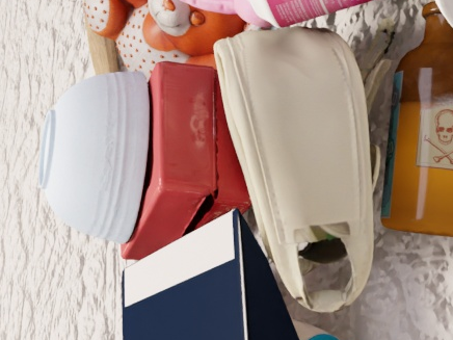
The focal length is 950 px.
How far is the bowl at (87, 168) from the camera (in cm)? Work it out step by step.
Edges: (110, 72), (89, 236)
Physical span ≈ 14.0 cm
Apparent span = √((110 - 89)² + (236 - 72)²) = 165 px
Distance from the camera = focal length · physical span / apparent span = 950 · 14.0 / 165 = 80.6 cm
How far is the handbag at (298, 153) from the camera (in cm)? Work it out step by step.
Edges: (276, 29), (337, 311)
Physical span ≈ 19.3 cm
Apparent span = √((337 - 276)² + (311 - 29)²) = 289 px
Distance from the camera = focal length · physical span / apparent span = 950 · 19.3 / 289 = 63.4 cm
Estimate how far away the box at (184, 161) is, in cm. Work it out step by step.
Edges: (173, 62), (138, 259)
Physical span ≈ 17.0 cm
Apparent span = √((173 - 138)² + (259 - 62)²) = 200 px
Distance from the camera = focal length · physical span / apparent span = 950 · 17.0 / 200 = 80.8 cm
